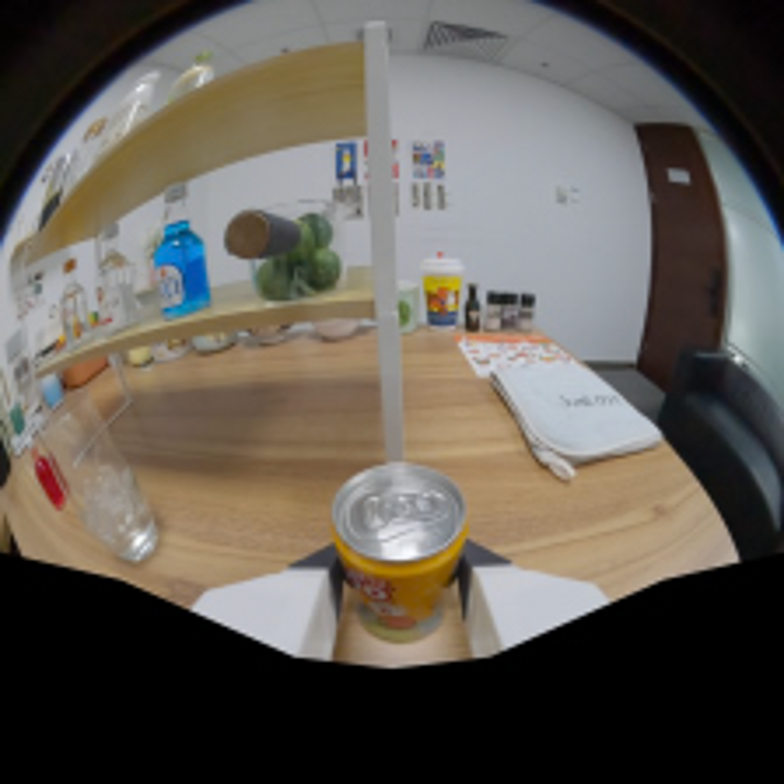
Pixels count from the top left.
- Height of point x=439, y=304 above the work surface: 6.1 centimetres.
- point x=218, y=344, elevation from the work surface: 1.9 centimetres.
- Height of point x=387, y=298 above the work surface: 15.9 centimetres.
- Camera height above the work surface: 18.8 centimetres.
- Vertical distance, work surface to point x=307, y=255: 18.4 centimetres.
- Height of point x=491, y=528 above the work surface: 0.0 centimetres.
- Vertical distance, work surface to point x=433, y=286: 9.8 centimetres.
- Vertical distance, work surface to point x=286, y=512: 0.0 centimetres.
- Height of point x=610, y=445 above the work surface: 1.8 centimetres.
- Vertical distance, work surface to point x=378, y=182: 21.8 centimetres.
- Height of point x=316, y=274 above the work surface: 17.3 centimetres.
